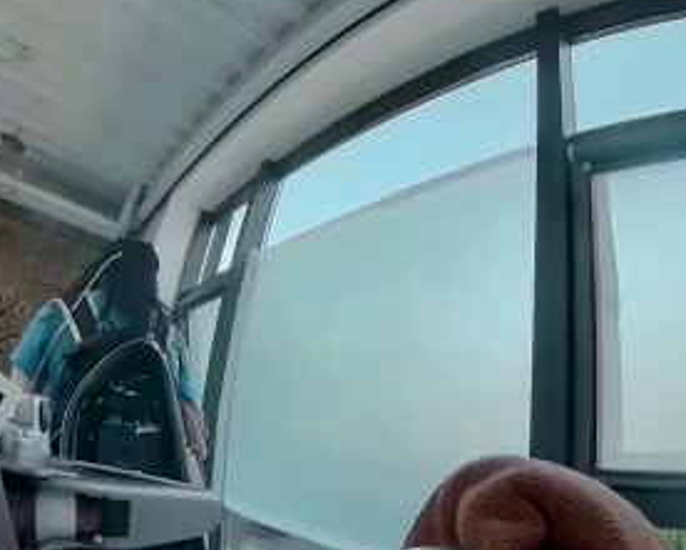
more remote of the surface at 210,344 and the surface at 334,367 ... surface at 210,344
depth to the surface at 294,486 (metres) ... 1.30
the surface at 471,53 depth (metres) ... 1.39
the surface at 259,220 distance to camera (metres) ... 2.20
closer: the surface at 493,65 or the surface at 239,257 ... surface at 493,65
the surface at 239,257 to the surface at 294,486 dist (metres) ... 1.24
